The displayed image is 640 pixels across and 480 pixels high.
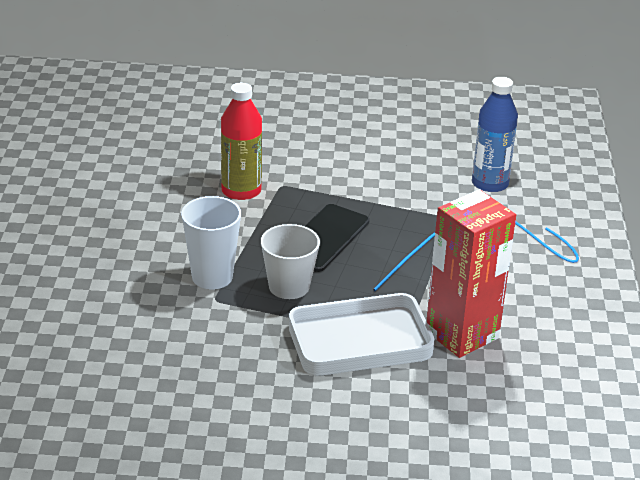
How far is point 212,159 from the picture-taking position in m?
2.21

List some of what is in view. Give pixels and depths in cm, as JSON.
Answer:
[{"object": "box", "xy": [469, 272], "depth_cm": 175.6}]

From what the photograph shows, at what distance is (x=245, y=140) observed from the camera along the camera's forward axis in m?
2.06

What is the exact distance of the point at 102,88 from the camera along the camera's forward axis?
2376mm

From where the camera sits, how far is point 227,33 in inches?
163.16

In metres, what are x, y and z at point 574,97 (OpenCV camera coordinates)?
(0.435, -0.244, 2.404)

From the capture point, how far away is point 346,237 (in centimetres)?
203.6

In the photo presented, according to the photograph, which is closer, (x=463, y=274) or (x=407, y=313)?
(x=463, y=274)

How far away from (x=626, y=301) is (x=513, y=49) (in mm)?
2270

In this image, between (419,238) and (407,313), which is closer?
(407,313)

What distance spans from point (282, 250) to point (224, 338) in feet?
0.55

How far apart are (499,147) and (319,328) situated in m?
0.44

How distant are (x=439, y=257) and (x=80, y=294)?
1.638 ft

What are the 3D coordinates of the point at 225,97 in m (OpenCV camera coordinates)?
(-0.159, -0.240, 2.365)

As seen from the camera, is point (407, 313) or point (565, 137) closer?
point (407, 313)

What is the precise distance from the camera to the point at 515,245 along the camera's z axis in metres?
2.05

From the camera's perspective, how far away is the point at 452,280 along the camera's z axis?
1.79 m

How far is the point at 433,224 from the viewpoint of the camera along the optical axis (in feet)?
6.84
